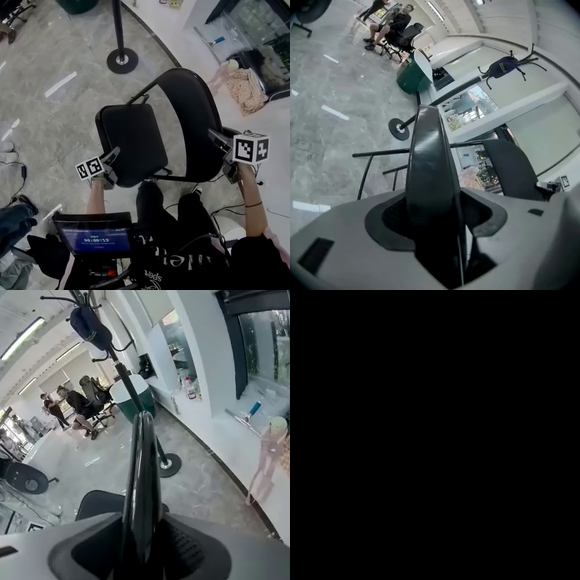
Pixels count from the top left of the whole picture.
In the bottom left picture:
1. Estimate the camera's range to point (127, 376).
Looks like 76.2 centimetres.
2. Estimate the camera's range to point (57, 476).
Looks like 199.0 centimetres.
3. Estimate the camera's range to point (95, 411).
Looks like 265.8 centimetres.
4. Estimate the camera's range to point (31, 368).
Looks like 336.3 centimetres.
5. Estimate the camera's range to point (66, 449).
Looks like 279.1 centimetres.
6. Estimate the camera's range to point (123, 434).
Looks like 211.4 centimetres.
